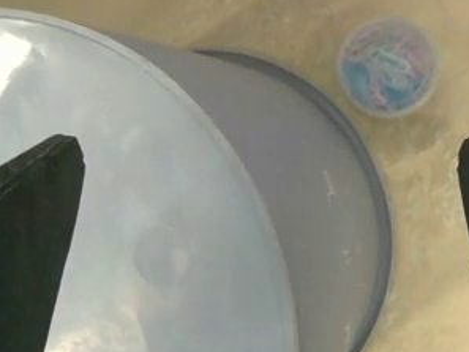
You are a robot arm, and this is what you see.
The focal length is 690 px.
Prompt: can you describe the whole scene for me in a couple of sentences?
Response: a large shiny grey rounded object takes up much of the left and middle of the view, on a tan surface. a small round container with pink and blue bits sits near the top right, and dark gripper fingers poke in from the left and right edges.

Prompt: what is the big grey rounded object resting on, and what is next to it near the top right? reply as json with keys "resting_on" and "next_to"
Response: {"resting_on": "tan surface", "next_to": "small round container with pink and blue bits"}

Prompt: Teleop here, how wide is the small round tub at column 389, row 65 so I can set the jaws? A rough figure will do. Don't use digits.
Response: Six centimetres.

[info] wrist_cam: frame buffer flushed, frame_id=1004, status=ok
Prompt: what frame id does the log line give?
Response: frame id 1004

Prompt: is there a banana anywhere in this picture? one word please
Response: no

